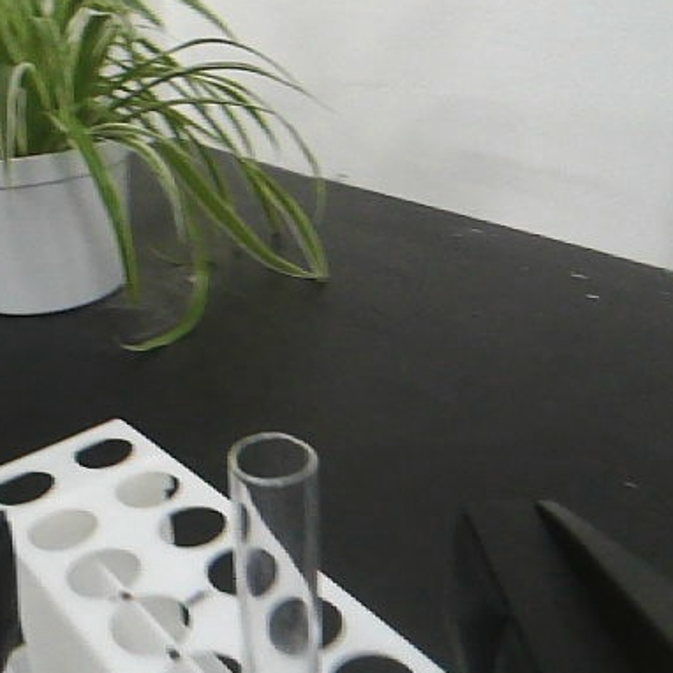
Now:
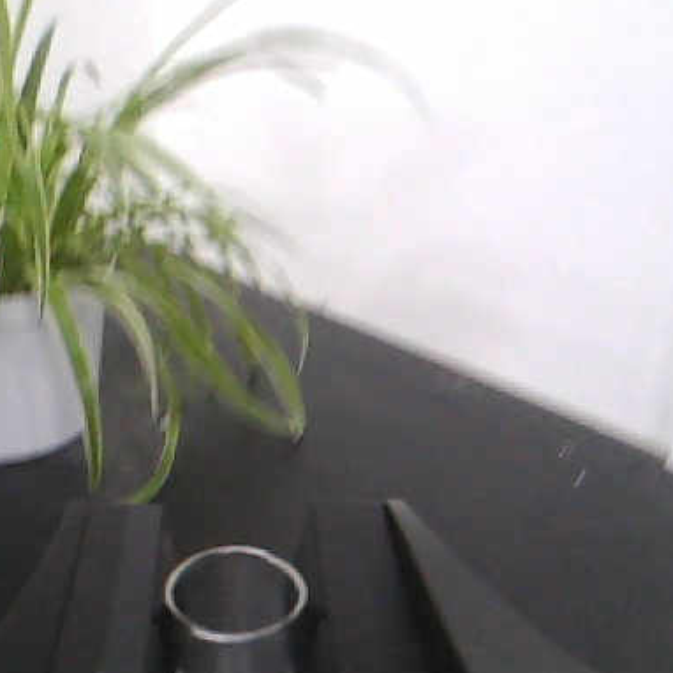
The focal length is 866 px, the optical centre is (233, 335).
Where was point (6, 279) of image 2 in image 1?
[32, 140]
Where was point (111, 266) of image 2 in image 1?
[133, 123]
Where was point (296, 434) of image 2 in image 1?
[320, 276]
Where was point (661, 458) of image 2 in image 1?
[671, 270]
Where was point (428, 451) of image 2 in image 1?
[445, 283]
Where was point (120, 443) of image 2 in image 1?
[153, 295]
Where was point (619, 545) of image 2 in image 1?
[626, 343]
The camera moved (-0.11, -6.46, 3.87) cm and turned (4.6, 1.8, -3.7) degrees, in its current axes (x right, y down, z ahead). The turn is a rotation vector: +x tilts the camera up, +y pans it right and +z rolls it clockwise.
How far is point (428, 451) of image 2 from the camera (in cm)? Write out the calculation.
Same point in image 1: (445, 283)
Lens distortion: small
With the camera's turn undone = (445, 283) rotated by (-4.6, -1.8, 3.7) degrees = (417, 365)
Disparity in y = 365 − 451 = -86 px
Pixels from centre = 365 − 335 = 30 px
Depth = (focal length × move down − pixels from centre × move ahead) / disparity = (866 × (-6.46) − 30 × 3.87) / (-86) = (-5594.36 − 116.1) / (-86) = -5710.46 / (-86) = 66.4 cm
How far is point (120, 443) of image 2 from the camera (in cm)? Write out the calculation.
Same point in image 1: (153, 295)
Lens distortion: small
With the camera's turn undone = (153, 295) rotated by (-4.6, -1.8, 3.7) degrees = (126, 359)
Disparity in y = 359 − 443 = -84 px
Pixels from centre = 359 − 335 = 24 px
Depth = (focal length × move down − pixels from centre × move ahead) / disparity = (866 × (-6.46) − 24 × 3.87) / (-84) = (-5594.36 − 92.88) / (-84) = -5687.24 / (-84) = 67.7 cm
